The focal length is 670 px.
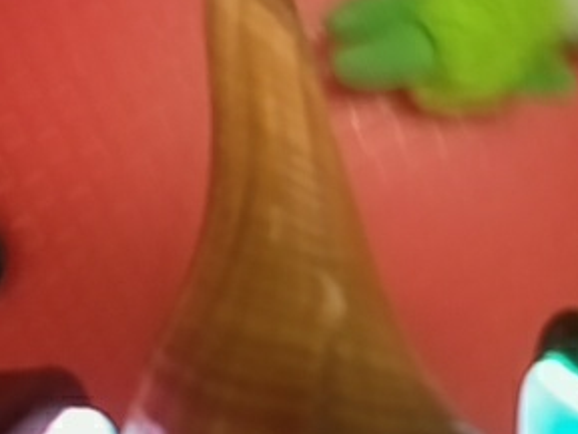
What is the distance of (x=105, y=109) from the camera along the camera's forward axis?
0.167 meters

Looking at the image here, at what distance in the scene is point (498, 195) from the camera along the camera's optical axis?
0.560ft

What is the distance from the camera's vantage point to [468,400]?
177 mm

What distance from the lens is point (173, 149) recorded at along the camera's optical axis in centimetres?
16.8

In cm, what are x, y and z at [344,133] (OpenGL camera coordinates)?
(1.4, 2.1, -16.8)

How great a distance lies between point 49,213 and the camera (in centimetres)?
17.0

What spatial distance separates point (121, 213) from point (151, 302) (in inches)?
0.94

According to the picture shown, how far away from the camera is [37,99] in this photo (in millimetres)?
167

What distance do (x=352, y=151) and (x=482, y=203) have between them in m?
0.037

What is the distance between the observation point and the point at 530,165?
170 mm

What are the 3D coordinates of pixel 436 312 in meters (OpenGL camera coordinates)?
(0.039, -0.025, -0.174)

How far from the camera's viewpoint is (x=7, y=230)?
0.171m

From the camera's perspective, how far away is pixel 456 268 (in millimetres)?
173

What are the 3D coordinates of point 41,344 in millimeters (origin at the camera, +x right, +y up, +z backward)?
(-64, -33, -174)
